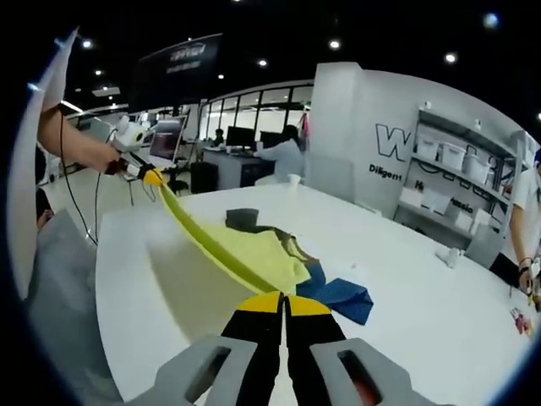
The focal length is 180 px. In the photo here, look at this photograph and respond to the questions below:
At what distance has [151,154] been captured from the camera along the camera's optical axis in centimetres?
80.4

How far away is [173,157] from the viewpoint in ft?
2.268

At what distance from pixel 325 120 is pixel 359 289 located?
2.686 meters

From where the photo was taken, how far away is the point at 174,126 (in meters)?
0.698

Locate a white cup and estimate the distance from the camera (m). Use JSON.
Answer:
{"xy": [293, 179], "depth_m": 1.074}

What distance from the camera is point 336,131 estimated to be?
2410 millimetres

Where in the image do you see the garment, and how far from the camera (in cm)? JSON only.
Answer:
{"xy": [254, 249], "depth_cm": 43.5}

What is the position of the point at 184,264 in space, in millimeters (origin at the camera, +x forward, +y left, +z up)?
(359, 219, -121)

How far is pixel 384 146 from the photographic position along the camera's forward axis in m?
2.124

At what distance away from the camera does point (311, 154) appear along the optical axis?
1.254 meters

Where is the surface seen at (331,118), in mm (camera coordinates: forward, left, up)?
(2386, -791, 1414)

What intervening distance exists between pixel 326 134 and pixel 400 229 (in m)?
2.172

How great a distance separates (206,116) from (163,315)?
7.294 meters

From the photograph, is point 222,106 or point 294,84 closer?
point 294,84

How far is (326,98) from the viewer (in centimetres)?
232.7

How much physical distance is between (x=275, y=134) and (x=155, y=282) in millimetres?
3874

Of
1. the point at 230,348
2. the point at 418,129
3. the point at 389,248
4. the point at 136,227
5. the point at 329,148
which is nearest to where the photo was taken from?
the point at 230,348

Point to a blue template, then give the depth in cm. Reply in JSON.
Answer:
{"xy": [342, 297], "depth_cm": 32.0}

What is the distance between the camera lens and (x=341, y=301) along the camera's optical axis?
31.4 cm

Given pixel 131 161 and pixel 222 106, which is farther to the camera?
pixel 222 106
